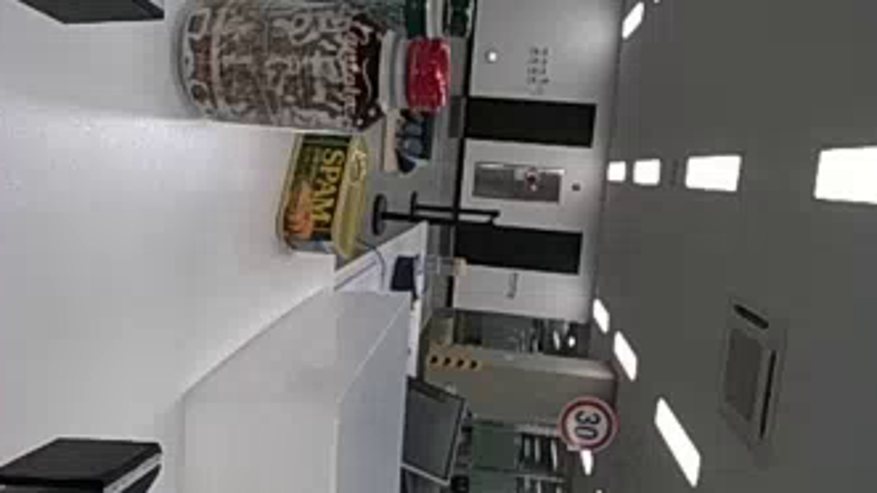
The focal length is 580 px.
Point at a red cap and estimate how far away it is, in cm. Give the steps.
Position in the image: (430, 54)
Opposite edges: (427, 41), (427, 109)
Size in the image = 109 − 41 = 68 px
True size ≈ 3.5 cm
Distance from the camera = focal length × true size / size in the image = 580 × 3.5 / 68 = 29.9 cm
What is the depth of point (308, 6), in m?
0.286
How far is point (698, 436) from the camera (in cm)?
436.7
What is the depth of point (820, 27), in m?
3.195
